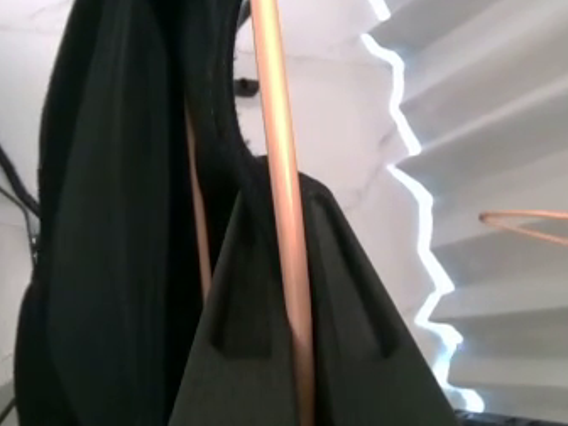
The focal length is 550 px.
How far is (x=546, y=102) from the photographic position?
1.209 m

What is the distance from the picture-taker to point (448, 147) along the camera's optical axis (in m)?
1.426

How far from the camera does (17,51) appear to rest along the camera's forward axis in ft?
3.672

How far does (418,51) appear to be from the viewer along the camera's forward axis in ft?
5.070

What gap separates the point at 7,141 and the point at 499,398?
1.239m

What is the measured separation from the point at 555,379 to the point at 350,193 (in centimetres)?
61.5

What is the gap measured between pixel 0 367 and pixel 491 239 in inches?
42.51

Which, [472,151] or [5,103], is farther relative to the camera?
[472,151]

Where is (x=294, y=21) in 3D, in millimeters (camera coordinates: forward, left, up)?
(1491, -27, 521)

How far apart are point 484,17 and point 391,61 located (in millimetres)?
309

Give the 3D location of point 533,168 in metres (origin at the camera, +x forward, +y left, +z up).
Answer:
(1.256, -0.545, 0.099)

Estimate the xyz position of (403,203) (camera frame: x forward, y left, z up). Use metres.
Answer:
(1.523, -0.318, 0.025)

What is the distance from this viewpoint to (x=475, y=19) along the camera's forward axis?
136.4 centimetres

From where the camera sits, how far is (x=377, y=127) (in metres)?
1.542

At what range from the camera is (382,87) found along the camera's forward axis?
1580 millimetres

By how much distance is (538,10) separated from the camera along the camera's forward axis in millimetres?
1214

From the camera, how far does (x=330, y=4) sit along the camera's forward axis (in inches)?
61.41

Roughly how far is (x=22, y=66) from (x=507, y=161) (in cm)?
110.2

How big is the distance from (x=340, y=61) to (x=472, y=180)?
0.476 metres

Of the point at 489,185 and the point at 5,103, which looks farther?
the point at 489,185
